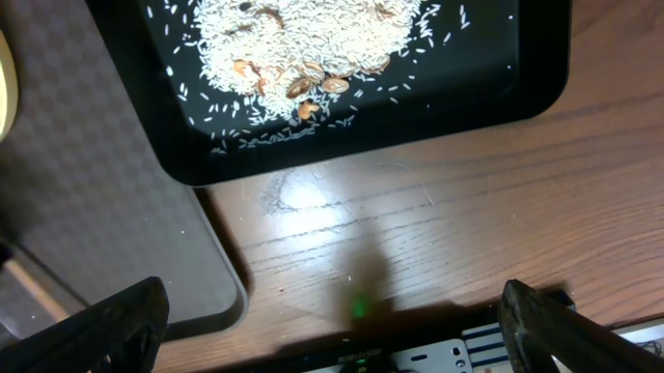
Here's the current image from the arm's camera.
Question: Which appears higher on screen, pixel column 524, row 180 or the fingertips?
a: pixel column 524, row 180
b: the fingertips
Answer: a

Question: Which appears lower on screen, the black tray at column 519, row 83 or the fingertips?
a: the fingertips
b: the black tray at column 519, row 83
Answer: a

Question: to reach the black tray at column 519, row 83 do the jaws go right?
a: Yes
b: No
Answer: a

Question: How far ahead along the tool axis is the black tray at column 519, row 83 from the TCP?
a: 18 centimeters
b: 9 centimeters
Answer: a

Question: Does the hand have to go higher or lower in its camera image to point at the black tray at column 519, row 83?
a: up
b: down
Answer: a

